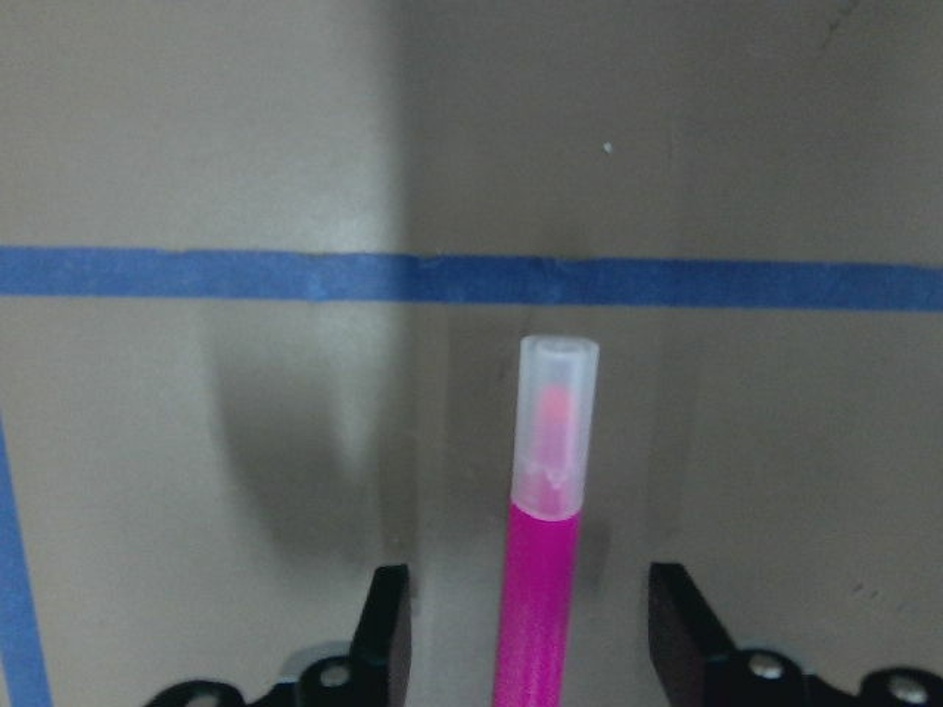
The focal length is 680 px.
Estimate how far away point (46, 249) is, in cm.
13.6
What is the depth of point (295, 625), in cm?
16.2
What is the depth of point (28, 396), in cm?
14.4
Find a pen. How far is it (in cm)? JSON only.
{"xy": [557, 364], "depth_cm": 14.0}
